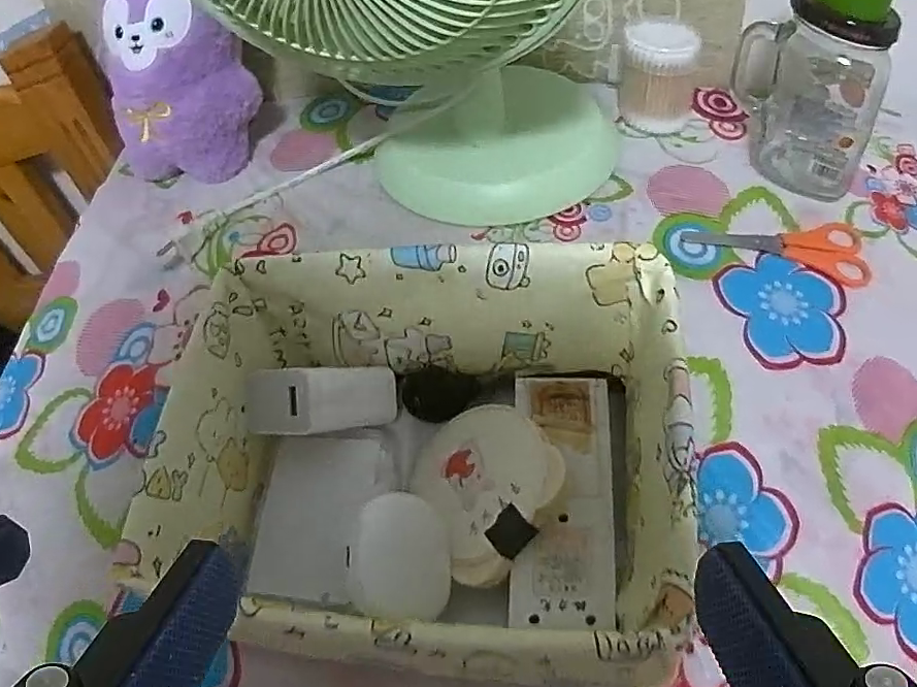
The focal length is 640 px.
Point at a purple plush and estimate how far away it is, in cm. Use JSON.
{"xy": [175, 74], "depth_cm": 38.9}
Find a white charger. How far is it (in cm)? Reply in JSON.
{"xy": [321, 401], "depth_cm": 26.2}
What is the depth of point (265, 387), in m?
0.271
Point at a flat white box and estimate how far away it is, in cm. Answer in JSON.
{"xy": [321, 516], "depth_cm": 26.2}
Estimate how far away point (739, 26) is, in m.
0.417
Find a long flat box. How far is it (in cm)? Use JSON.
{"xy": [570, 501], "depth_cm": 26.5}
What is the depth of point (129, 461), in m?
0.335
